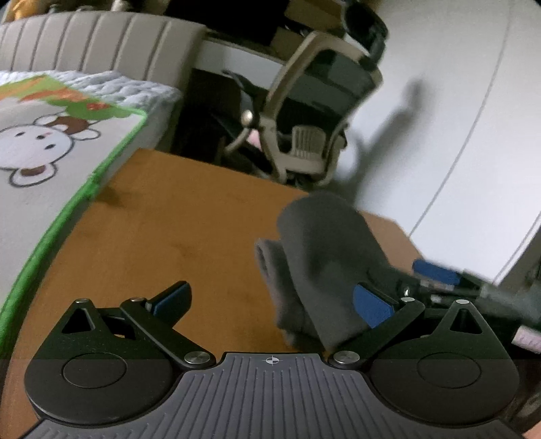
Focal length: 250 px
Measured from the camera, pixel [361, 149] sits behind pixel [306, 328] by 41.7 in.
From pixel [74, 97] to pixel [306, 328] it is 27.3 in.
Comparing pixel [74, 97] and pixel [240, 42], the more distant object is pixel [240, 42].
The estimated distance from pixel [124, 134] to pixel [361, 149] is 45.4 in.
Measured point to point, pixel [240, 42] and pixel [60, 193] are 60.0 in apart.
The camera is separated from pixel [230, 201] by 12.6 in.
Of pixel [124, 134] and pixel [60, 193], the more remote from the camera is pixel [124, 134].
